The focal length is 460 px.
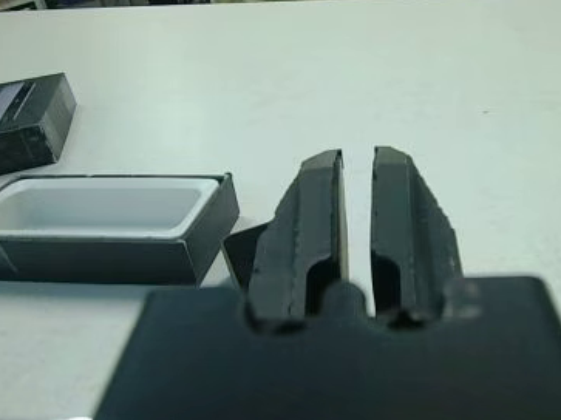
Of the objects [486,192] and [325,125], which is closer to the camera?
[486,192]

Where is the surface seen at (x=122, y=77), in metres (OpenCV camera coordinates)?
(-0.139, -0.119, 0.432)

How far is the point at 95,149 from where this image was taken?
0.310 meters

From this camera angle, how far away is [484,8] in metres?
0.485

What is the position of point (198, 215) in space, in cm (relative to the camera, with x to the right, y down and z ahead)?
(-3.1, 0.2, 18.7)

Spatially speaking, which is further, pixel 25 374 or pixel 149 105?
pixel 149 105

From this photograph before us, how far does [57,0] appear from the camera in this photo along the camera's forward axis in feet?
13.726

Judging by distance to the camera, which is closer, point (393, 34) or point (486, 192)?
point (486, 192)

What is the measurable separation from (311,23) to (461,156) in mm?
360

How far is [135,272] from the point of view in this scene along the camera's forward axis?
0.613ft

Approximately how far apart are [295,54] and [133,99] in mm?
152

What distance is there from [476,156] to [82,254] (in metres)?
0.187

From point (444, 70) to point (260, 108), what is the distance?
0.485 feet

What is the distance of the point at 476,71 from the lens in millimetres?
331

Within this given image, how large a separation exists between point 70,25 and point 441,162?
24.17 inches

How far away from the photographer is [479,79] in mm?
318

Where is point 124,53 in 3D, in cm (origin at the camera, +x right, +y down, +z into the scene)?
(-16.2, -16.6, 50.7)

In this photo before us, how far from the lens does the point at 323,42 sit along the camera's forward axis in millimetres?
456

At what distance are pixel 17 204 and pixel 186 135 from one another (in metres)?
0.111

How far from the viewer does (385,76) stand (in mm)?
349

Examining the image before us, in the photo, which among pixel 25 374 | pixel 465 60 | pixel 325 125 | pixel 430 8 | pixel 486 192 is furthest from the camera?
pixel 430 8

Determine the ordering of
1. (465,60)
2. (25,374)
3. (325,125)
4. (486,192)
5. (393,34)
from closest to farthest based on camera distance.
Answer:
(25,374) < (486,192) < (325,125) < (465,60) < (393,34)

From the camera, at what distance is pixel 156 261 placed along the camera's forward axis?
7.15 inches
